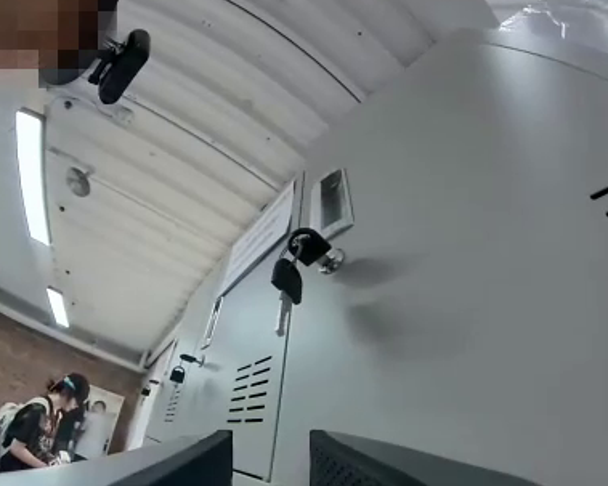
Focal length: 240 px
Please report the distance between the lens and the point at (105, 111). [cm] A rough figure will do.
It's roughly 123 cm from the lens.
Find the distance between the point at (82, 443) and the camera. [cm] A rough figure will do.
I'd estimate 174 cm.
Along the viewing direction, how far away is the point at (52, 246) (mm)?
It's roughly 1893 mm from the lens.
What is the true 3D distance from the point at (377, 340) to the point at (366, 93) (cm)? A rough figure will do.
About 147 cm, straight-line.
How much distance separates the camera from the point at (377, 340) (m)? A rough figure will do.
Estimated at 0.13 m.
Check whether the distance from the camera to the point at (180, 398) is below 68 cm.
yes
